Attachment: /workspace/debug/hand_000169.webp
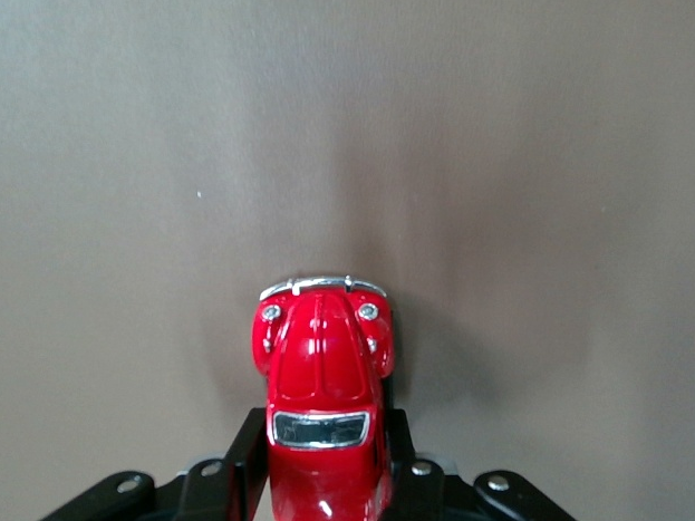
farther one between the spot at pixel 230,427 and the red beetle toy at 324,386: spot at pixel 230,427
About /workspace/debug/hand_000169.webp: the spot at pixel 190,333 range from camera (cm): 16.1
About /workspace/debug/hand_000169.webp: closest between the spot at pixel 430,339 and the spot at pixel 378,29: spot at pixel 378,29
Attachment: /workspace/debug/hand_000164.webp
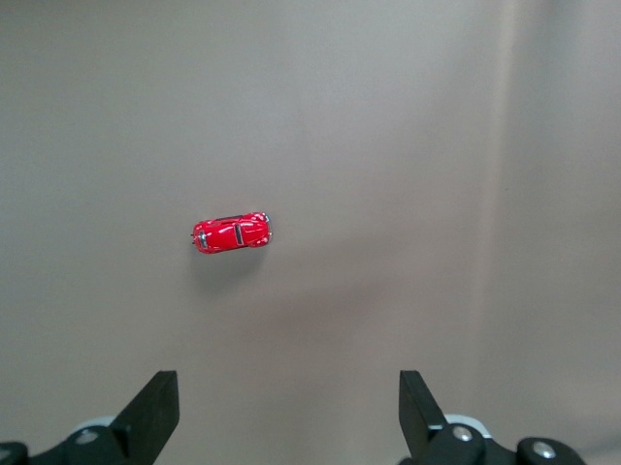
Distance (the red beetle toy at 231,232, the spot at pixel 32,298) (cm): 32.9
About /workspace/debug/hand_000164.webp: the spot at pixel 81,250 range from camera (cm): 54.8
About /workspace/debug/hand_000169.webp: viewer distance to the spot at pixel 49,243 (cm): 15.2
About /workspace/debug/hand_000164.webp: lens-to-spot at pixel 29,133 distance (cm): 51.1
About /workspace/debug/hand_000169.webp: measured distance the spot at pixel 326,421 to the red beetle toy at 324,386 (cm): 1.0
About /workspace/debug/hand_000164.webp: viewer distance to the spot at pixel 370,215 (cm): 55.4
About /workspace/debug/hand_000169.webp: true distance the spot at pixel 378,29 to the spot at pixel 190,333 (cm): 12.2
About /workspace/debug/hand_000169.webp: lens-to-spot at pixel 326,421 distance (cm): 12.2
